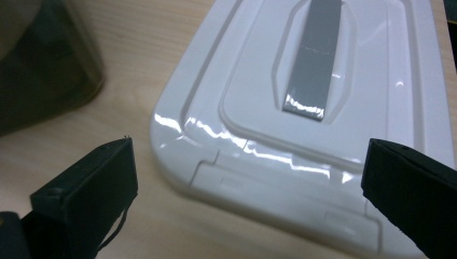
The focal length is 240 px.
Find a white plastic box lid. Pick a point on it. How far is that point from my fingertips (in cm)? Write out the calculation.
Where the fingertips would meet: pixel (246, 143), depth ≈ 11.2 cm
White plastic box lid: pixel (265, 161), depth ≈ 12.7 cm
Forward = object depth - fingertip depth = 12.7 - 11.2 = 1.5 cm
Right of the fingertips ≈ 1.2 cm
Down from the fingertips ≈ 1.1 cm
Distance = √(forward² + right² + down²) = √(1.5² + 1.2² + 1.1²) = 2.2 cm
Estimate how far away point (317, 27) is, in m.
0.179
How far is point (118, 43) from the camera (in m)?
0.177
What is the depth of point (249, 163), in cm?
12.5
